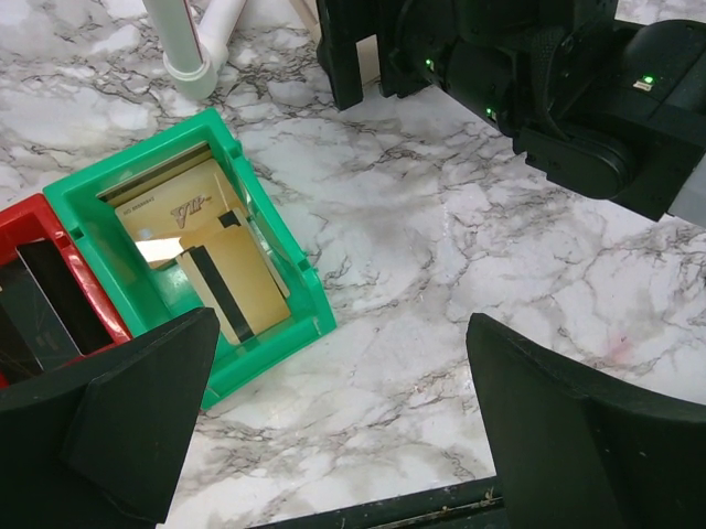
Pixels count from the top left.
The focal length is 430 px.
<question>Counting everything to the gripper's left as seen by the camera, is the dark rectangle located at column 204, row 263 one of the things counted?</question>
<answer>Yes.</answer>
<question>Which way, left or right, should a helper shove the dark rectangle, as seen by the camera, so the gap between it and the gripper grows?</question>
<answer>Left.</answer>
